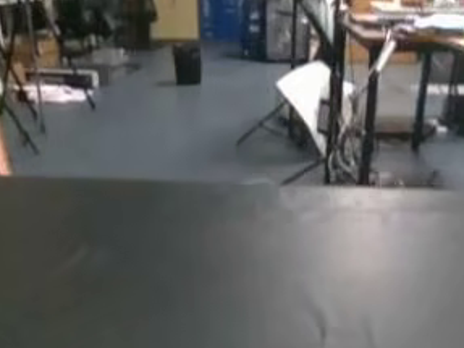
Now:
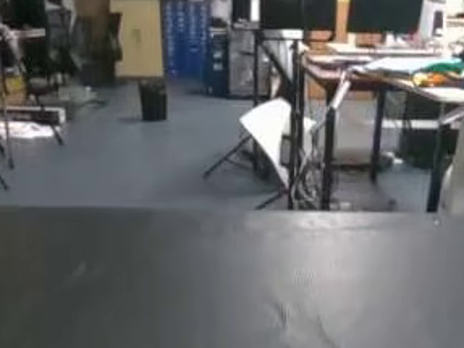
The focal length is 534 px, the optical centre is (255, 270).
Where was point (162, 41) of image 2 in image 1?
[198, 1]
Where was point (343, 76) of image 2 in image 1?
[389, 36]
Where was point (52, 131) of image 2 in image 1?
[84, 95]
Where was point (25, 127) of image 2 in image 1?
[57, 90]
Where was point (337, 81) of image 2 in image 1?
[381, 42]
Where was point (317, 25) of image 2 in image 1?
out of view
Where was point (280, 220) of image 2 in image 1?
[314, 197]
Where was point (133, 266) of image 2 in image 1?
[141, 252]
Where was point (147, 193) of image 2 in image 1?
[179, 160]
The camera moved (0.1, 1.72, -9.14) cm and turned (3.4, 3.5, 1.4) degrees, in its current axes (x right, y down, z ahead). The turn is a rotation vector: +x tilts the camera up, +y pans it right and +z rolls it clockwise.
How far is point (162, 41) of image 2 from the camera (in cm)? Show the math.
In image 1: (198, 1)
Lens distortion: small
Without the rotation = (198, 1) rotated by (-3.4, -3.5, -1.4) degrees = (161, 39)
Parallax in y = 39 - 41 = -2 px, too small to triangulate
Estimated depth ≈ 705.0 cm
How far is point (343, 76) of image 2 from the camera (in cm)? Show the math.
In image 1: (389, 36)
Lens distortion: small
Without the rotation = (389, 36) rotated by (-3.4, -3.5, -1.4) degrees = (347, 73)
Parallax in x = 347 - 343 = 4 px, too small to triangulate
Estimated depth ≈ 204.8 cm
